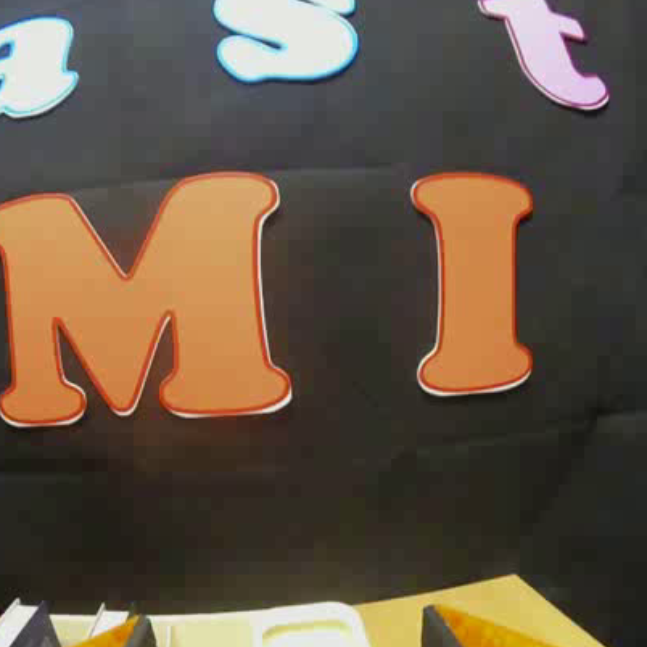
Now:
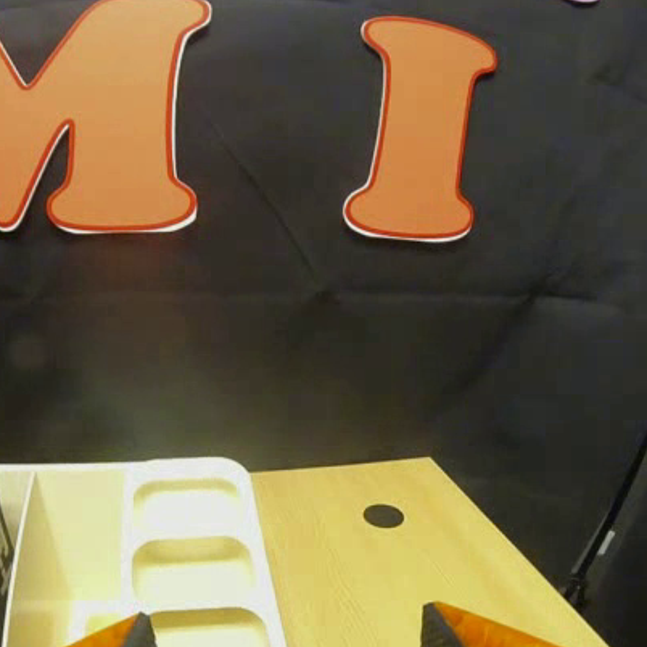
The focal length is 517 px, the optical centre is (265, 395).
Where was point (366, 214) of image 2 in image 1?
[437, 376]
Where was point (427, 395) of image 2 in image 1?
[509, 521]
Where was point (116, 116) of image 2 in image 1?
[210, 306]
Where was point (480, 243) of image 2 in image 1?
[540, 381]
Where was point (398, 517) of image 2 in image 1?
hidden
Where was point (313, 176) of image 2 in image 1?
[387, 344]
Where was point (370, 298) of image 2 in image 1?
[450, 445]
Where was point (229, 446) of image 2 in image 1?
[337, 589]
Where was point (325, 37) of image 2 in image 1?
[380, 203]
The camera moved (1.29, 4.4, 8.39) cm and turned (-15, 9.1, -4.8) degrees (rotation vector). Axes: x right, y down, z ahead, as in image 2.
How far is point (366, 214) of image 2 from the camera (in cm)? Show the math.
In image 1: (437, 376)
Lens distortion: too large to triangulate
Estimated depth: about 50.7 cm
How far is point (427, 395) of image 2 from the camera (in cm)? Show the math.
In image 1: (509, 521)
Lens distortion: too large to triangulate
Estimated depth: about 65.5 cm
